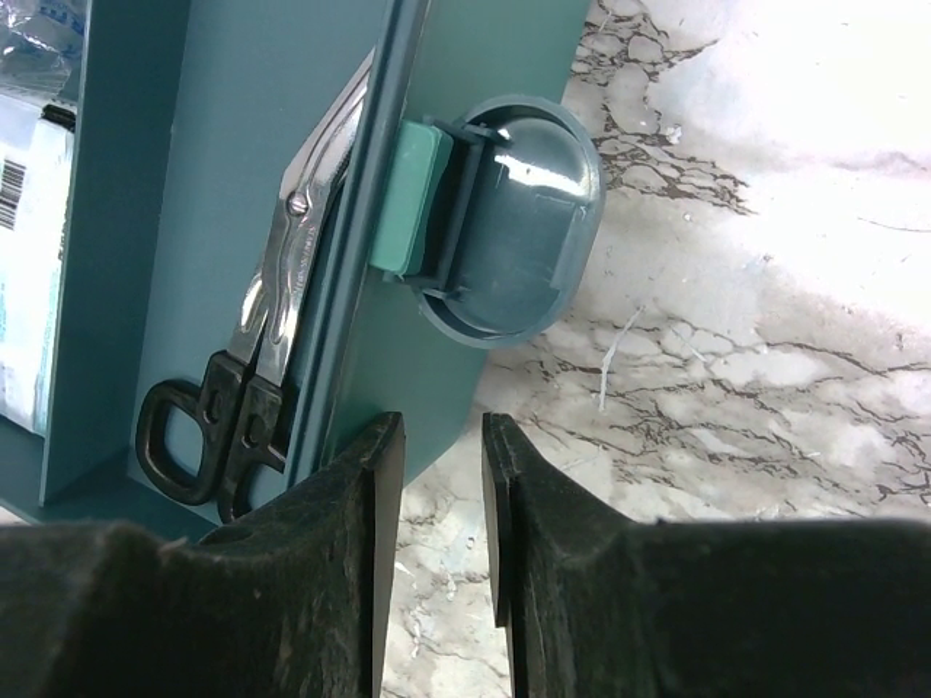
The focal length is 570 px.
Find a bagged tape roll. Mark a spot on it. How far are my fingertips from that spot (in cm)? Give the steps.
Where the fingertips would meet: at (441, 422), depth ≈ 14.9 cm
Bagged tape roll: at (37, 146), depth ≈ 15.7 cm
Forward = object depth − fingertip depth = 15.7 − 14.9 = 0.8 cm
Right of the fingertips ≈ -11.3 cm
Down from the fingertips ≈ -7.5 cm
Total distance = √(forward² + right² + down²) = √(0.8² + (-11.3)² + (-7.5)²) = 13.6 cm
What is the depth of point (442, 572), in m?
0.257
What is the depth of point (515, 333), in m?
0.116
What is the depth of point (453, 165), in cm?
10.7
